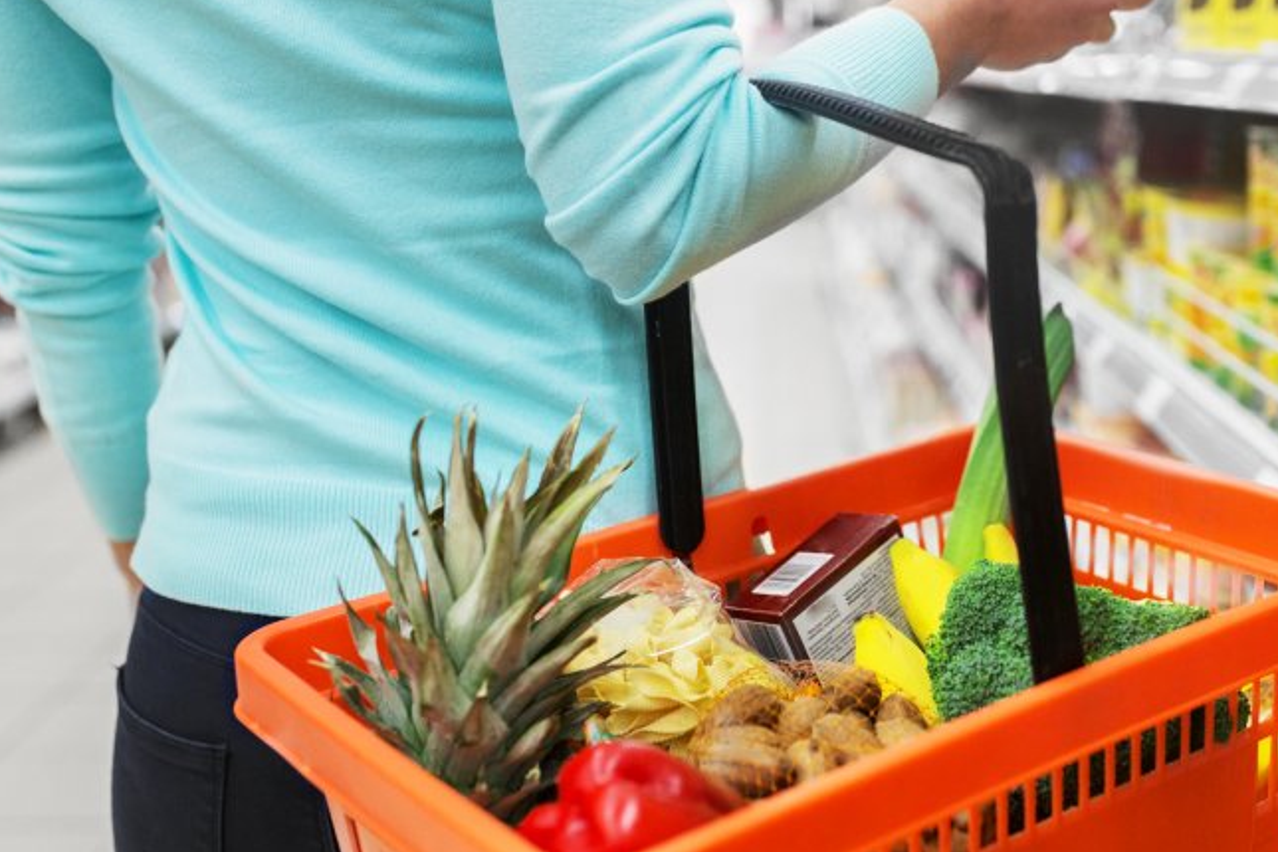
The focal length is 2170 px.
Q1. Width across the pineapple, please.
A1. Around 114 millimetres, I'd say.

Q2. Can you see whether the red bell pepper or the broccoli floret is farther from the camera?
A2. The broccoli floret lies farther out.

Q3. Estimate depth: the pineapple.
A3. I'd estimate 902 millimetres.

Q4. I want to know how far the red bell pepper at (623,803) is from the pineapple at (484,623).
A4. About 125 millimetres apart.

